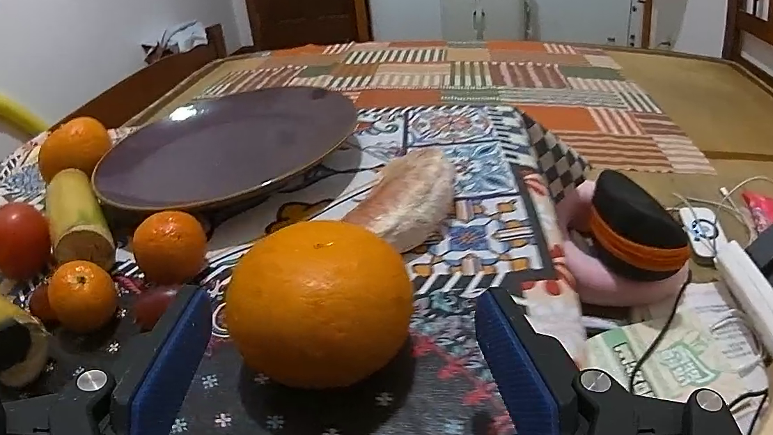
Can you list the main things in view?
There are several orange citrus fruits, a round red fruit or vegetable, a yellow-green cylindrical piece, a dark purple plate, a pinkish-white wedge, a black item with an orange band on a pink ring, patterned cloths, and some white cables.
How wide is the large orange at (320, 314), so I know how far to open the claw in cm? Number only.
6.0
Compare the depth of the large orange at (320, 314) and the wrapped pinkish pomelo wedge at (409, 205). Which is farther?
wrapped pinkish pomelo wedge
Measure how far the large orange at (320, 314) and the wrapped pinkish pomelo wedge at (409, 205) are from each other. (in cm) Number only.
9.2
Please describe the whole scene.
A gripper reaches over a surface covered with patterned cloths, with a big orange fruit between its two fingers. Smaller fruits and an empty dark plate sit to the left, while a pink ring-shaped object, a packet and cables are on the right. A patchwork cover and the walls of a room can be seen behind.
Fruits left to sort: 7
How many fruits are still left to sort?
7 fruits
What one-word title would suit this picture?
Fruit
